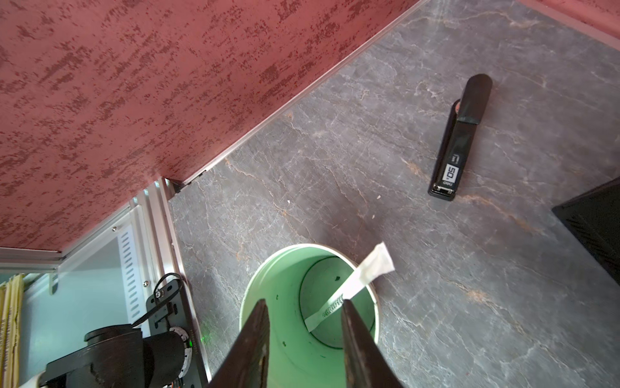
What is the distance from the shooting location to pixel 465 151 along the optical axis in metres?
0.27

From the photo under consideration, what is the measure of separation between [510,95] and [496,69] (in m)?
0.05

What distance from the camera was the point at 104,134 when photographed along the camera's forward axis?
13.89 inches

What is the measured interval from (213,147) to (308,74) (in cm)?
25.7

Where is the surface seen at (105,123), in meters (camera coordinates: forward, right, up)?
(0.342, -0.315, 0.097)

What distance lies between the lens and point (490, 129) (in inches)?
12.11

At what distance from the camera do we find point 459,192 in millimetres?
294

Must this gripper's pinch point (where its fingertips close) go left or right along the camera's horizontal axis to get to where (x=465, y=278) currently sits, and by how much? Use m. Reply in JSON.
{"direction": "right", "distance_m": 0.193}

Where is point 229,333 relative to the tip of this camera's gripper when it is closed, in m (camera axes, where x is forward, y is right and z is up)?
(0.230, -0.115, -0.149)

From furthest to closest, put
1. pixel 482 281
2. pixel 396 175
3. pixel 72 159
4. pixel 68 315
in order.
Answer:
pixel 68 315 > pixel 72 159 > pixel 396 175 > pixel 482 281

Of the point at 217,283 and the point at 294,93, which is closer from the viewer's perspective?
the point at 217,283

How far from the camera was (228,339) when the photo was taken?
32.3cm

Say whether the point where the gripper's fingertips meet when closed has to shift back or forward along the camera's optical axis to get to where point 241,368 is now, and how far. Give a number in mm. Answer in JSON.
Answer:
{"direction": "back", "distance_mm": 32}

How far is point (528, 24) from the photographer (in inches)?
13.35

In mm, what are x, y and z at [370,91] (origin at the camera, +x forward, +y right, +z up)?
(385, 114, 163)

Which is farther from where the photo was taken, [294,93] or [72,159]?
[294,93]

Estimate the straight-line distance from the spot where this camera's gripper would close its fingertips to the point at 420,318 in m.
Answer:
0.24

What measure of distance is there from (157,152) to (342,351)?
0.45m

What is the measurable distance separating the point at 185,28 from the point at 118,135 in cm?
20.2

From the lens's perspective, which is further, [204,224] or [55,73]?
[204,224]

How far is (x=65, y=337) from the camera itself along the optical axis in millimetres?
410

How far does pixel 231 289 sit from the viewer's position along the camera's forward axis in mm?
347

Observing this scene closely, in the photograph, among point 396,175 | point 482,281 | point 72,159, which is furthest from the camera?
point 72,159

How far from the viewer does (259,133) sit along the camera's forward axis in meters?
0.43

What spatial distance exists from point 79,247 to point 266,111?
1.615 feet

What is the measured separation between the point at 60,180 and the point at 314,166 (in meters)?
0.43

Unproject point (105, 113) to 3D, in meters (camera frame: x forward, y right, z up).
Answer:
(0.330, -0.306, 0.109)
